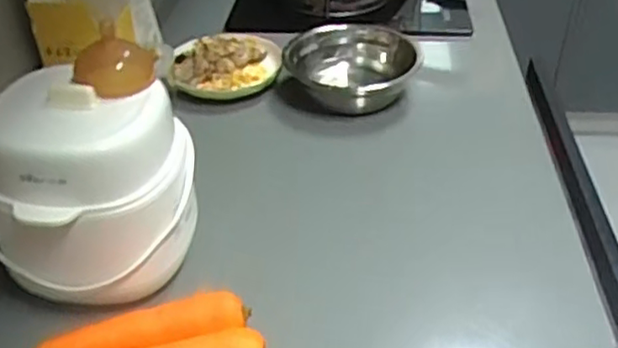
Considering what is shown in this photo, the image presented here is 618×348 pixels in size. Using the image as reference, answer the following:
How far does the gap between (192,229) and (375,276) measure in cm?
58.5

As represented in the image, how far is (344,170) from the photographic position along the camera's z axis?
1025 millimetres

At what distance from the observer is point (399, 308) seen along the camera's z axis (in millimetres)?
1246

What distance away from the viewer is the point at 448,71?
52.04 inches

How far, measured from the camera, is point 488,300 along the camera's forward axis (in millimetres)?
1264

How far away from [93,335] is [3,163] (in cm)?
16.8

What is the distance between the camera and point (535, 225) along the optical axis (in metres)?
1.206

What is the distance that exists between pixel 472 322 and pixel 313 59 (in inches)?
24.21

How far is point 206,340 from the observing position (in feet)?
1.867

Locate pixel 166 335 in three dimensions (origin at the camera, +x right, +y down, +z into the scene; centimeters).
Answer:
(-12.6, 14.4, 58.6)

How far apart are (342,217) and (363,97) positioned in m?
0.254

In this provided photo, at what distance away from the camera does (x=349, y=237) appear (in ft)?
3.738

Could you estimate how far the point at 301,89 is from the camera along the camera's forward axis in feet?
3.380

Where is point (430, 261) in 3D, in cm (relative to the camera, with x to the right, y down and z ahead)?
(22.2, 15.9, 120.5)

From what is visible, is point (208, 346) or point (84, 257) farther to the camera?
point (84, 257)

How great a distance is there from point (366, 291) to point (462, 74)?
0.486m

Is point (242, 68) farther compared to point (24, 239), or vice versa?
point (242, 68)

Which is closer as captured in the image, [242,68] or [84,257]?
[84,257]

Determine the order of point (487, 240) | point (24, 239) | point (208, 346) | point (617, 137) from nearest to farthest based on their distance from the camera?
point (208, 346), point (24, 239), point (487, 240), point (617, 137)

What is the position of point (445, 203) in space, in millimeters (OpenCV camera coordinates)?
(234, 51, 1135)

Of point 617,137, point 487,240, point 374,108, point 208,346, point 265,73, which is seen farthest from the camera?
point 617,137

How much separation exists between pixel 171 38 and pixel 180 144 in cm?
137.2

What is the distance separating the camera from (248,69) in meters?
1.063
